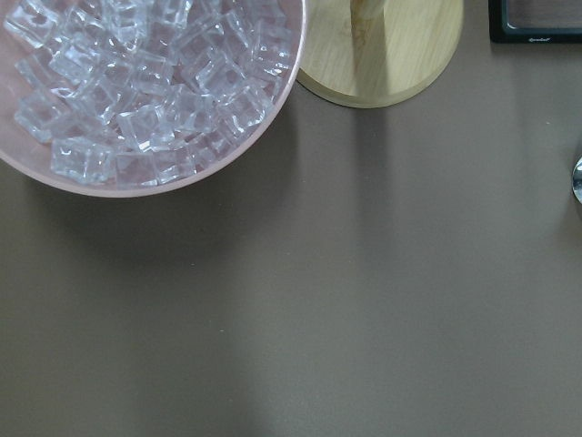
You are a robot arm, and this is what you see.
Q1. Depth check: which is nearer the camera, the spot at 485,140 or the spot at 65,111?
A1. spot at 65,111

Q2. What distance is the spot at 428,61 from the camera at? (in inches)
A2. 12.6

Q3. From the camera, how far is the spot at 196,302? (in inches)
A3. 12.5

Q4. Checking: how far is the spot at 65,111 from the spot at 196,302? (in inches)
A4. 6.2

Q5. Find the distance between the spot at 97,299 and the camera. (in inches)
A5. 12.3

Q6. In this picture, how far from the camera is the spot at 378,260? (in inches)
A6. 12.7

Q7. Camera distance of the spot at 270,308? (in inches)
A7. 12.6

Q8. Please give distance of the spot at 97,299 from the spot at 428,61. (in inches)
A8. 12.1

